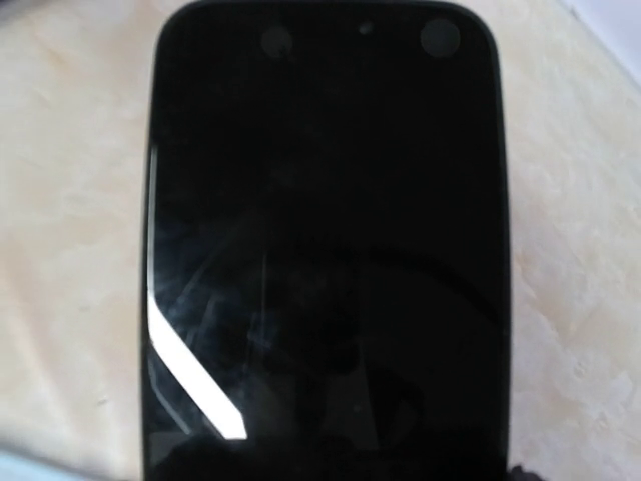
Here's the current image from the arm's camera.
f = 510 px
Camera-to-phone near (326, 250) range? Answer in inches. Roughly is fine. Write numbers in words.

Four inches.

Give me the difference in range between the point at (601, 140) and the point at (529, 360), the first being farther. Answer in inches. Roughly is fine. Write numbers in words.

Three inches.

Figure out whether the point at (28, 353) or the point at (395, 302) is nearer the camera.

The point at (395, 302).

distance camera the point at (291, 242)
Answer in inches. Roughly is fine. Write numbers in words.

Four inches.

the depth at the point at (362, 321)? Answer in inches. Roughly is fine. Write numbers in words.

Three inches.

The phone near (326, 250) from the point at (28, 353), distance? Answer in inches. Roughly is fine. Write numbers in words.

Six inches.

